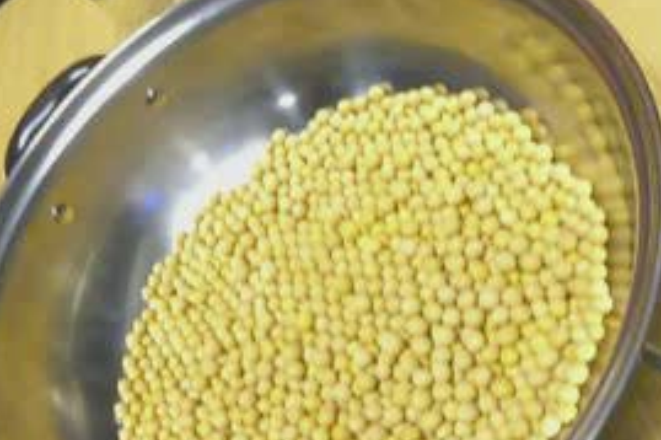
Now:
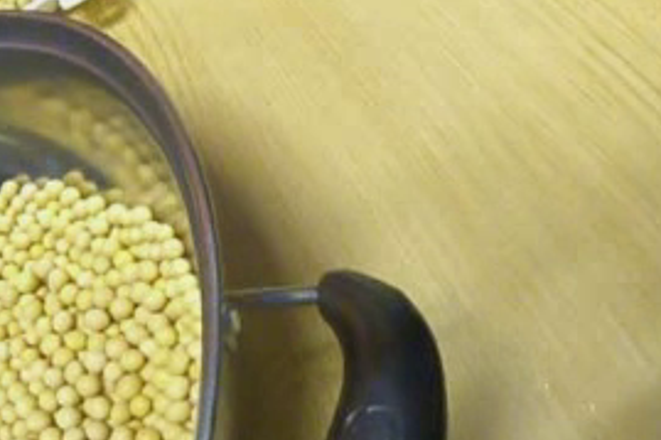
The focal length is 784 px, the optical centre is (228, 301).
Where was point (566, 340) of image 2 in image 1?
out of view
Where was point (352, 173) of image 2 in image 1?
out of view
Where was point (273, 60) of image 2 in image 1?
out of view
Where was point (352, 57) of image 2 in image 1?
out of view
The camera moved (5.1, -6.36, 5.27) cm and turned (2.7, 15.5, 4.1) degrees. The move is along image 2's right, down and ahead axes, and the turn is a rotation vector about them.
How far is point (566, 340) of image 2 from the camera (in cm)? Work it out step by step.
Same point in image 1: out of view, so can't triangulate
Estimated depth ≈ 16.9 cm
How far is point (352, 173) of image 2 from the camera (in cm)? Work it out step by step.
Same point in image 1: out of view, so can't triangulate
Estimated depth ≈ 21.7 cm
